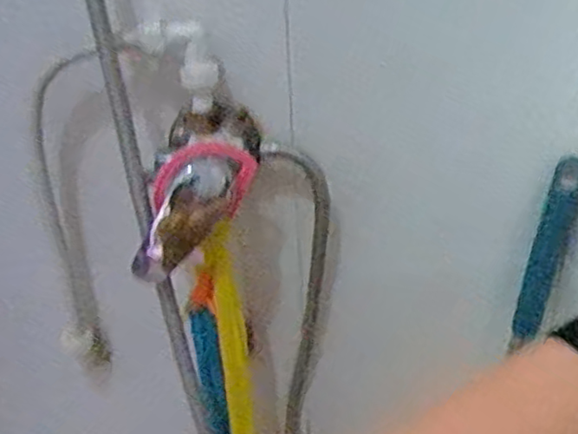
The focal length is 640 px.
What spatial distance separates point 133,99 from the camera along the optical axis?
0.469m

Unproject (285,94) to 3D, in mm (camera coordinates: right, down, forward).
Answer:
(-3, -104, 545)

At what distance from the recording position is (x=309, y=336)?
65.3cm

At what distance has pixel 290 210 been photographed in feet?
1.927

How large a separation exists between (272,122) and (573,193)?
10.87 inches

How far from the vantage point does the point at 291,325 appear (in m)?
0.648

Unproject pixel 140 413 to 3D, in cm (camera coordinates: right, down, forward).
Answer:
(-21.3, 28.2, 91.3)

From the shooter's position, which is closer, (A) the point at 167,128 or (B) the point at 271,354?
(A) the point at 167,128

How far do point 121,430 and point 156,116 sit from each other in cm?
57.5

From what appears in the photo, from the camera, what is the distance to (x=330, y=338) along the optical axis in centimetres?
65.4

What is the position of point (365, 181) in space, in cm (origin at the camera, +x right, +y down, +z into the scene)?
(7.2, -3.3, 60.3)

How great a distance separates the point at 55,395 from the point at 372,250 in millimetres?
474

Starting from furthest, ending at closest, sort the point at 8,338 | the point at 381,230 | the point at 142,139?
the point at 8,338 > the point at 381,230 > the point at 142,139

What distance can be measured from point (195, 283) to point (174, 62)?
17.8 centimetres

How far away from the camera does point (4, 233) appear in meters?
0.676

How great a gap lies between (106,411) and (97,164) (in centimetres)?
46.1

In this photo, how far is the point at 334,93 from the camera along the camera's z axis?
1.841ft

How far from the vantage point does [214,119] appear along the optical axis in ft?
1.730

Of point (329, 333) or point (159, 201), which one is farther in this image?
point (329, 333)

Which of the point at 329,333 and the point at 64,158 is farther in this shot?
the point at 329,333

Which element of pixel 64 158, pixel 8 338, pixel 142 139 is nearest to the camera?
pixel 142 139

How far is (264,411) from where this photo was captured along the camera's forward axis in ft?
2.216

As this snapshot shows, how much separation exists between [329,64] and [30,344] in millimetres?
491
